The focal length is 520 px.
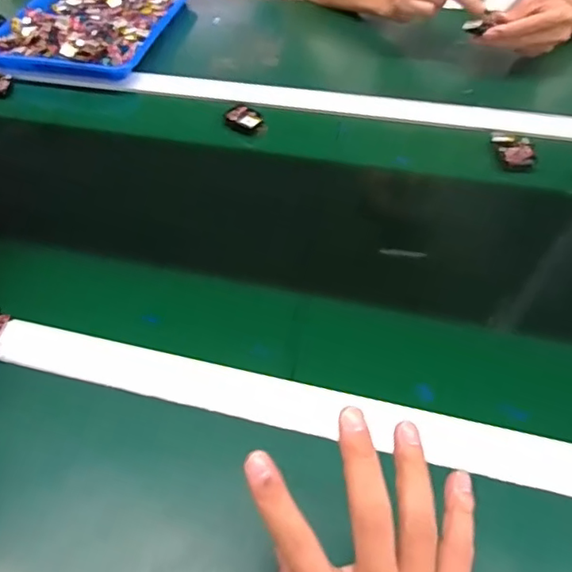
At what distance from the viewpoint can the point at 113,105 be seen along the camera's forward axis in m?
0.700

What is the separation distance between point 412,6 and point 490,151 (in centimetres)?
23.8

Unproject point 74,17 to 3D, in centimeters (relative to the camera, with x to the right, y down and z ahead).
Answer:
(-34.1, -42.3, 78.8)

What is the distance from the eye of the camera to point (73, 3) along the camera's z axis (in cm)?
82.6

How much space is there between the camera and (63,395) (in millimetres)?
405

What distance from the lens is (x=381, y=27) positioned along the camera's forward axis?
904 mm

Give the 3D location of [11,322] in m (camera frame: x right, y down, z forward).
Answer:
(-0.253, 0.033, 0.443)

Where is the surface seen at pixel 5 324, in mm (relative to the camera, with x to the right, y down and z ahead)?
(-257, 35, 439)

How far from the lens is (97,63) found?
682 millimetres

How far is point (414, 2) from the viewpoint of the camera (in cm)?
72.2

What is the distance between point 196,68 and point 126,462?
58.6 cm

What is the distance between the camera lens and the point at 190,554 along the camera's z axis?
0.348 m

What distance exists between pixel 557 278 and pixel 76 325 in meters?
0.737

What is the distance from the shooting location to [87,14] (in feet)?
2.656

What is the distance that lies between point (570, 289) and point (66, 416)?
77.5 cm

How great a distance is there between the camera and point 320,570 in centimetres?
25.8

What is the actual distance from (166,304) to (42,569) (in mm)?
238
